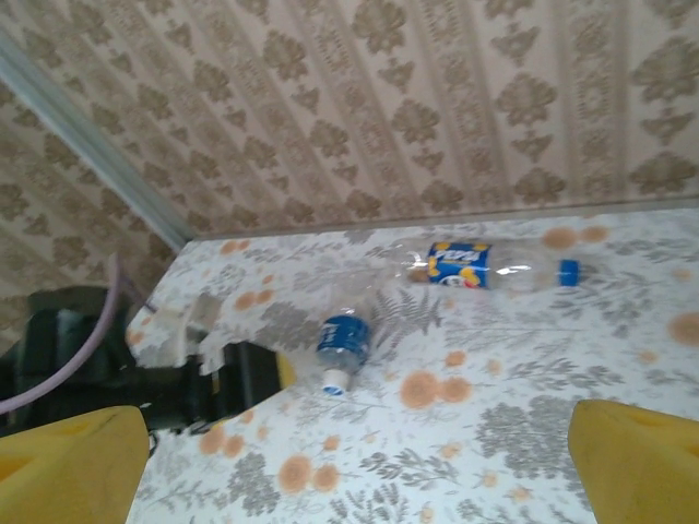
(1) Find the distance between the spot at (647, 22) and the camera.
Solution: 408 millimetres
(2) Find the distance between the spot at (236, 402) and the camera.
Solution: 364 millimetres
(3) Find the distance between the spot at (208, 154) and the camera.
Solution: 769 millimetres
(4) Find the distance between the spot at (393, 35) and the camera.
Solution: 498 millimetres
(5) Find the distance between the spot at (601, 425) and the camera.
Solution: 83 millimetres
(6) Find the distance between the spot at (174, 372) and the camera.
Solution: 380 millimetres
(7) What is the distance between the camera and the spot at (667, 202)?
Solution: 523 millimetres
